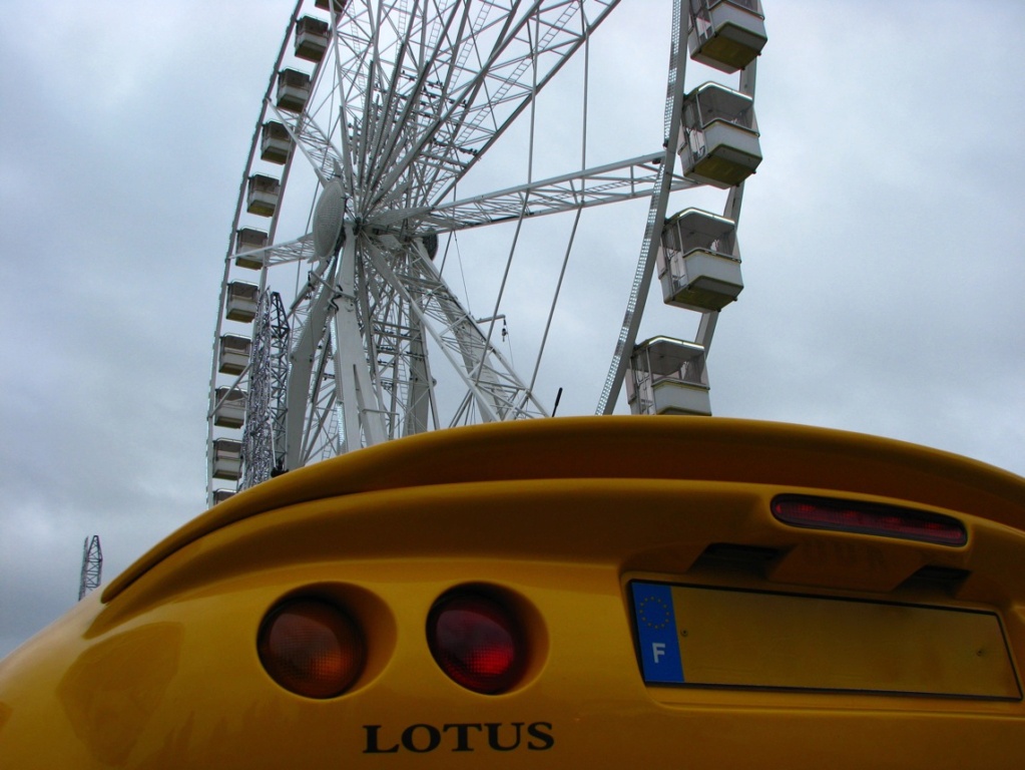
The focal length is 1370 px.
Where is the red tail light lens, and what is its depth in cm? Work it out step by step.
Location: (868, 519)
Endpoints: (772, 505), (967, 532)
Apparent span = √((967 - 772)² + (532 - 505)²) = 197 px
Actual span ≈ 22.4 cm
Depth = focal length · actual span / apparent span = 1370 · 22.4 / 197 = 155.8 cm
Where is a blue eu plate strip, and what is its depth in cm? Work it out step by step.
Location: (657, 633)
Endpoints: (648, 583), (666, 683)
Apparent span = √((666 - 648)² + (683 - 583)²) = 102 px
Actual span ≈ 10.9 cm
Depth = focal length · actual span / apparent span = 1370 · 10.9 / 102 = 146.4 cm
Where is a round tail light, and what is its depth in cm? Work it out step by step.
Location: (311, 648)
Endpoints: (264, 621), (359, 675)
Apparent span = √((359 - 264)² + (675 - 621)²) = 109 px
Actual span ≈ 11.0 cm
Depth = focal length · actual span / apparent span = 1370 · 11.0 / 109 = 138.3 cm
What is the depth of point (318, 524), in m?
1.44
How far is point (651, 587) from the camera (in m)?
1.51
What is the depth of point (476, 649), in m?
1.42
